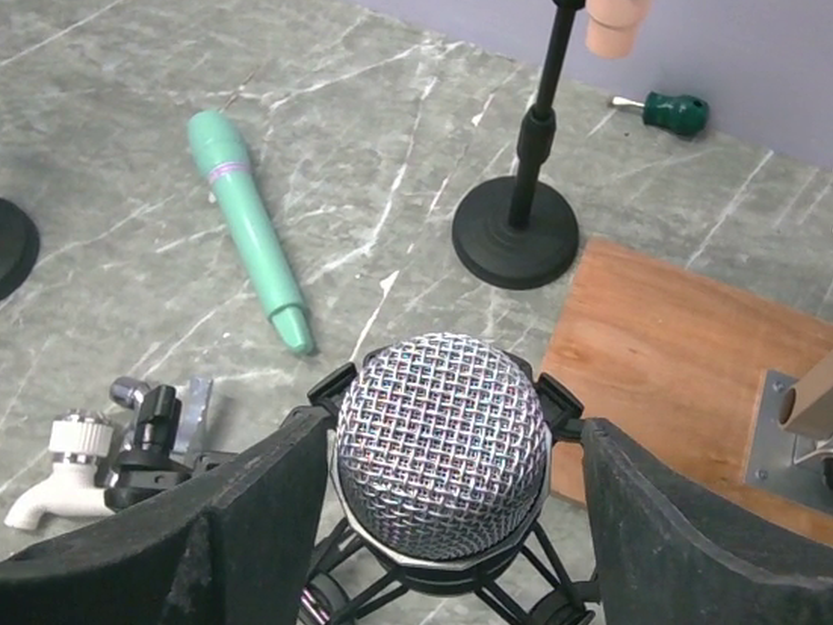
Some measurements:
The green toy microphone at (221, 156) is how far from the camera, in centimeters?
54.4cm
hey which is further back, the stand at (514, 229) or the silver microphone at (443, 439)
the stand
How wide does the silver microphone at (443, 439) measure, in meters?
0.047m
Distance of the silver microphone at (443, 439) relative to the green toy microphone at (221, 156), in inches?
19.3in
